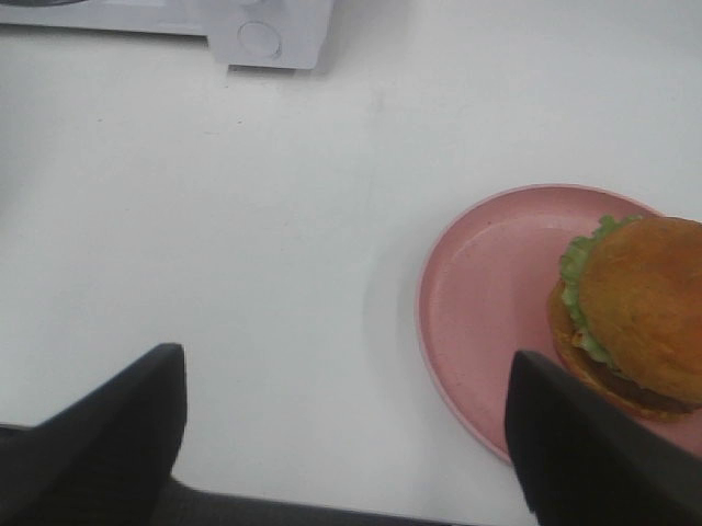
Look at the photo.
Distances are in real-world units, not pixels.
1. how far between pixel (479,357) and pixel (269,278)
Approximately 157 millimetres.
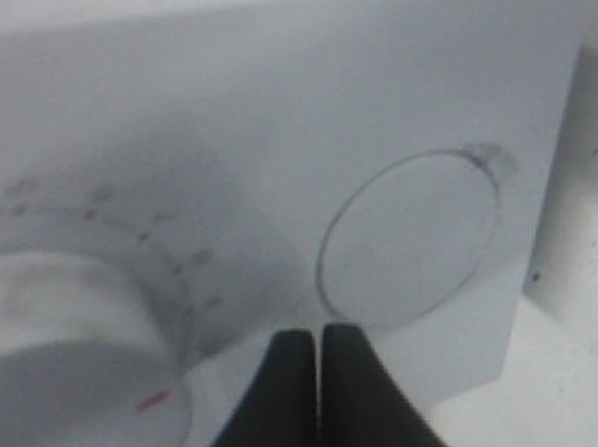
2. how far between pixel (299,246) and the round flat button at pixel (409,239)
Approximately 19 millimetres.
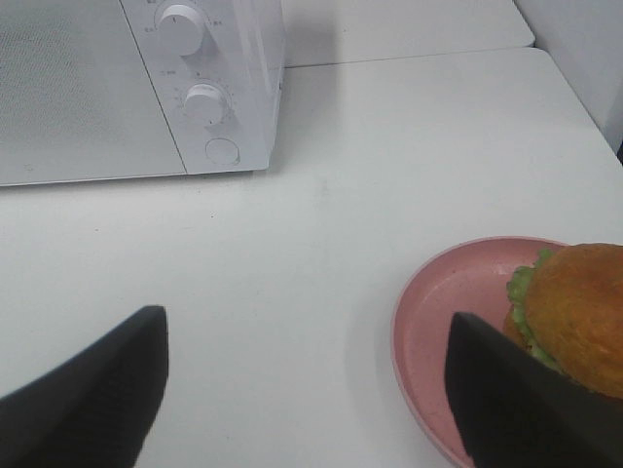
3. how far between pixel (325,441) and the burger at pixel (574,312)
Approximately 187 millimetres.
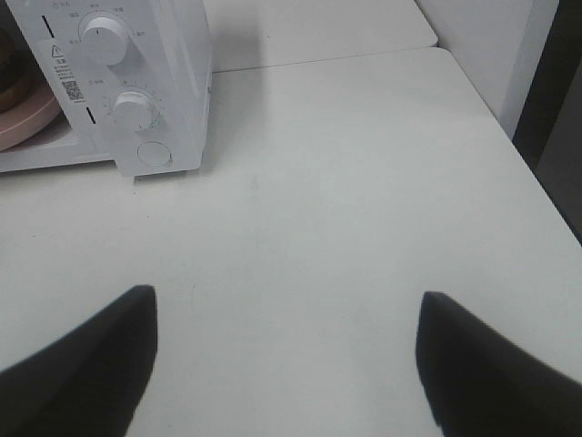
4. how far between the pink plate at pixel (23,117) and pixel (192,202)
Approximately 212 millimetres.
